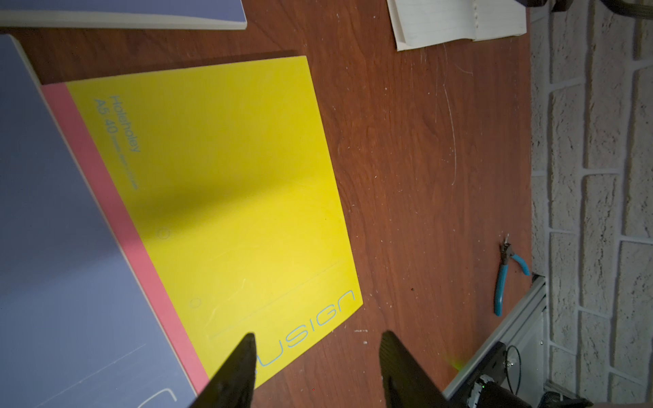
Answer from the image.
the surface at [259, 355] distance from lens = 18.0 centimeters
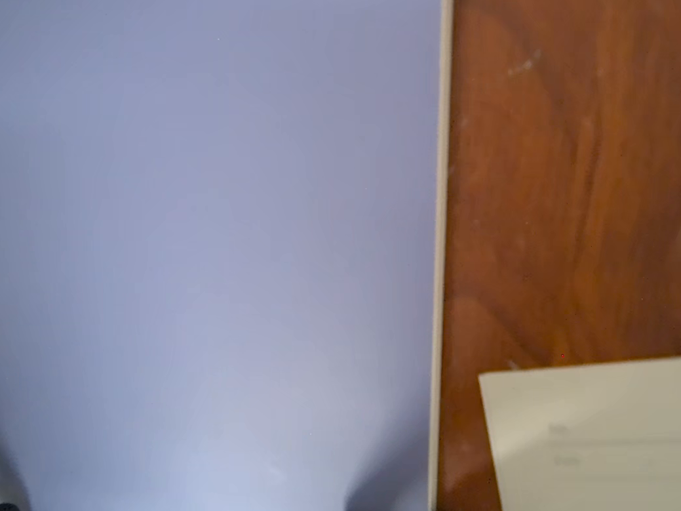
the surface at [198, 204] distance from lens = 9.4 centimeters
